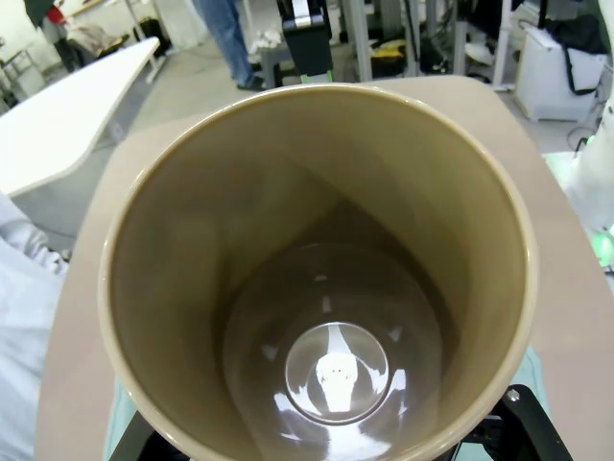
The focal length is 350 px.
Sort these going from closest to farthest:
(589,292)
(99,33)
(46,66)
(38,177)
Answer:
(589,292) → (38,177) → (99,33) → (46,66)

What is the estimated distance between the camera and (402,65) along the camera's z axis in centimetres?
178.5

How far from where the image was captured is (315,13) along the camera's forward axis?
19.0 centimetres

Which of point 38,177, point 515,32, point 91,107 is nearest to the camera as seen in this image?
point 38,177

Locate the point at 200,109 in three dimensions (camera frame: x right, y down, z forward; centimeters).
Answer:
(-72.2, -86.2, 220.8)

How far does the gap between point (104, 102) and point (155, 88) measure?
7.549ft

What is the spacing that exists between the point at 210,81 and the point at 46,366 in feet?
8.524

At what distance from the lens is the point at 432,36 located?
6.356ft

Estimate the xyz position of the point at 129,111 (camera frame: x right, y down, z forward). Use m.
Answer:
(-1.434, -1.003, 2.445)

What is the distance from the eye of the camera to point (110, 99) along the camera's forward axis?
672 mm

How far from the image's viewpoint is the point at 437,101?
43.7cm

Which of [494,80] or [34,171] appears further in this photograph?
[494,80]

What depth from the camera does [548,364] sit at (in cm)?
22.2

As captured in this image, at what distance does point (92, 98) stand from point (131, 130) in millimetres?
1765

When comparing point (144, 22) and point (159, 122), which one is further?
point (144, 22)

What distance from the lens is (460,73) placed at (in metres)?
1.735

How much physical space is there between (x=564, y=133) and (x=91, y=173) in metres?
2.907

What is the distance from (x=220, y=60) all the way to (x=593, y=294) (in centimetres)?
306.6

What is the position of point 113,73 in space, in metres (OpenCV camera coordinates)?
(-0.527, -0.444, 0.779)

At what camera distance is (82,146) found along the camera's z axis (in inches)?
22.51

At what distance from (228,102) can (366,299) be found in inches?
92.01

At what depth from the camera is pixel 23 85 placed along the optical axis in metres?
3.548

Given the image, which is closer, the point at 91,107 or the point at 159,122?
the point at 91,107
